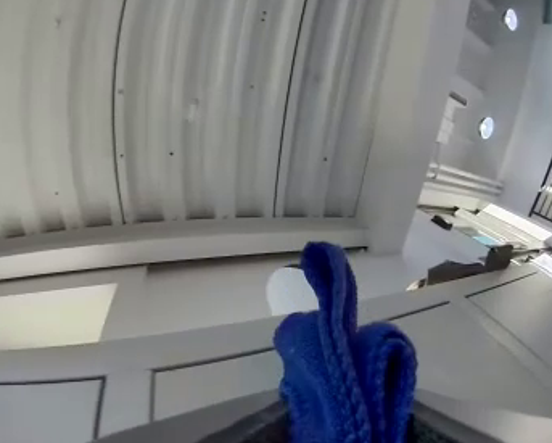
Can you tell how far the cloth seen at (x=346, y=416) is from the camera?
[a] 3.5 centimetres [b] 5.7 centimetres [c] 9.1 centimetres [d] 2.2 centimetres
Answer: b
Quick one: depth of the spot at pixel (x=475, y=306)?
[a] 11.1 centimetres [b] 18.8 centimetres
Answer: b
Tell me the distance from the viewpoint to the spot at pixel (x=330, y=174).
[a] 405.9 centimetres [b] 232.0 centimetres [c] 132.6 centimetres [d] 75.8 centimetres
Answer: c
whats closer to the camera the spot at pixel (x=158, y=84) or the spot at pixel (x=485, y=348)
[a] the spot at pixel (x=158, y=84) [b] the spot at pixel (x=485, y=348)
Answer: b
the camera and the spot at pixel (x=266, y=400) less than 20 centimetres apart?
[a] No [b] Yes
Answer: b
